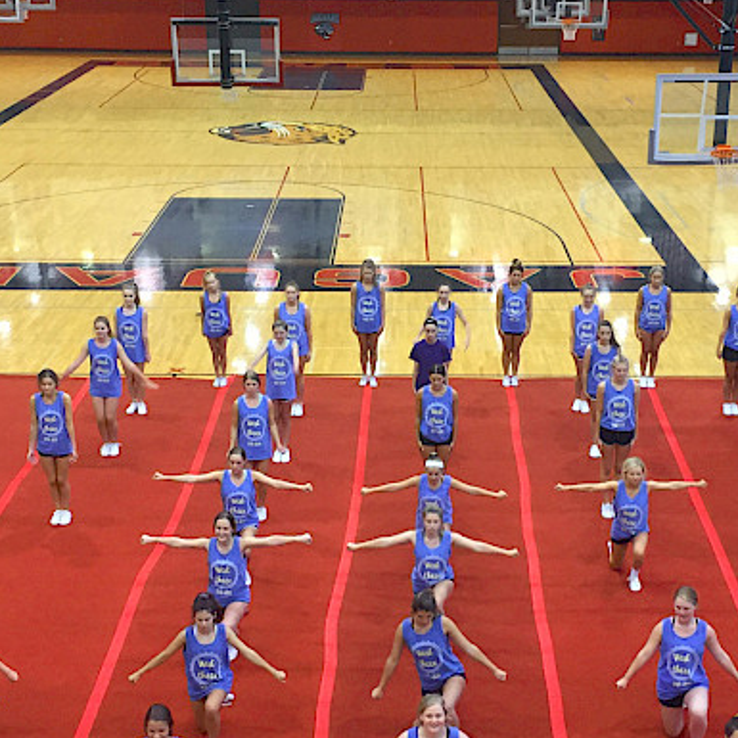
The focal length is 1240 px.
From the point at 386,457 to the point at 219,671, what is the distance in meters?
4.83

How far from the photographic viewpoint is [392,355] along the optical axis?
1503cm

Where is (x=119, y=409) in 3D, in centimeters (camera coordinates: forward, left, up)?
(1340, 265, -44)

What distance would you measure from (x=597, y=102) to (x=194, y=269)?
18332mm

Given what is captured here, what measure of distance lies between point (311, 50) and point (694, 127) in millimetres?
17202

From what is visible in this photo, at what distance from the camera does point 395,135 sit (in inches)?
1152

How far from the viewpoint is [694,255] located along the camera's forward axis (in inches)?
756

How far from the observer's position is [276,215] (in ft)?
71.8

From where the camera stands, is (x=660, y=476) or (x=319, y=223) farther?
(x=319, y=223)

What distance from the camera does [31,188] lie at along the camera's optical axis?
939 inches

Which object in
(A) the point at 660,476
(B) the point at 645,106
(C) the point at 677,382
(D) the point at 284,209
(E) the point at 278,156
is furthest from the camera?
(B) the point at 645,106

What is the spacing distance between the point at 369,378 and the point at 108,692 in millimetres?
6156

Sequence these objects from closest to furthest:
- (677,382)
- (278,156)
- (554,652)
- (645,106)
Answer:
(554,652) → (677,382) → (278,156) → (645,106)

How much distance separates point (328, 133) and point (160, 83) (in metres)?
9.26

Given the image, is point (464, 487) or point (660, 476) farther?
point (660, 476)

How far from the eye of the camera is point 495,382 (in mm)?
14168

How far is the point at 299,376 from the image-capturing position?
1246cm

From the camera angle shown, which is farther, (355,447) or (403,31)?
(403,31)

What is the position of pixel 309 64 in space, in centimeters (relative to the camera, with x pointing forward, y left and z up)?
(4044, 185, 961)

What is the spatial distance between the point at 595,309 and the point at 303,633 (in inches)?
202

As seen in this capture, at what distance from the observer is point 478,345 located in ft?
50.6

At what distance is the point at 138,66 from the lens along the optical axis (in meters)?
40.0

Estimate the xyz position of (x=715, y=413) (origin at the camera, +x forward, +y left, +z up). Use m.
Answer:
(13.12, -3.70, -0.47)
